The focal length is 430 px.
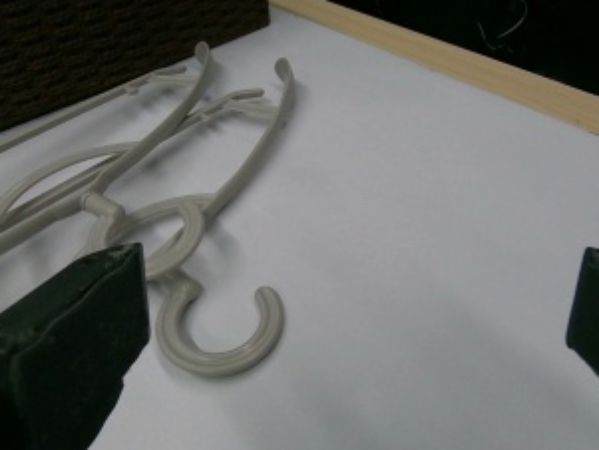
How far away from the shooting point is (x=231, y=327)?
8.90 inches

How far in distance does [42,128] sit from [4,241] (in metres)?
0.166

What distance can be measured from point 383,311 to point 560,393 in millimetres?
87

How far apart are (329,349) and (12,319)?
0.169 m

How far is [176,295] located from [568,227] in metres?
0.232

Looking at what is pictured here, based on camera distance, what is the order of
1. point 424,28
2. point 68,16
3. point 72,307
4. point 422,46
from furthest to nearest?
point 424,28 > point 422,46 > point 68,16 > point 72,307

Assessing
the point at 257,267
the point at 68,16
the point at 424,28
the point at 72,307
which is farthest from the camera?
the point at 424,28

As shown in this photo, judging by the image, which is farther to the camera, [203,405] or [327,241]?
[327,241]

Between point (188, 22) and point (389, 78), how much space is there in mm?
207

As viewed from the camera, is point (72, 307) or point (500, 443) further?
point (500, 443)

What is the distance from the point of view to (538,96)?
395mm

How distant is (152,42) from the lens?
41.7 centimetres

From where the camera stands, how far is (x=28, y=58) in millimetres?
359

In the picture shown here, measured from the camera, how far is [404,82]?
38.4 cm

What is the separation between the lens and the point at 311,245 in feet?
0.856

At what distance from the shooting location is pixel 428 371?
20.1 centimetres

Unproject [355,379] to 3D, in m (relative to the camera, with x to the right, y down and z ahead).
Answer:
(0.026, 0.072, 0.202)

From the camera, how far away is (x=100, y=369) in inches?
2.80

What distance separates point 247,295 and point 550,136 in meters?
0.251

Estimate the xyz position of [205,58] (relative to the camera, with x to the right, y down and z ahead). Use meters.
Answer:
(-0.085, -0.152, 0.397)

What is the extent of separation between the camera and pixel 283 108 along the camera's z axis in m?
0.348

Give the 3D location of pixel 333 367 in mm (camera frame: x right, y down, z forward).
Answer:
(17, 68, 207)
